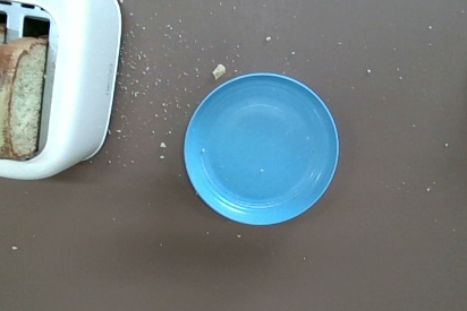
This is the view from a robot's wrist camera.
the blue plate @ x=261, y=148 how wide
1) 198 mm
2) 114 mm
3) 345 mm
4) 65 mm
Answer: 1
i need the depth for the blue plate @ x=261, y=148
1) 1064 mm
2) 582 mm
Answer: 2
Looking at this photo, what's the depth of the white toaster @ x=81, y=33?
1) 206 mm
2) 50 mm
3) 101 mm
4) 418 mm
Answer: 4
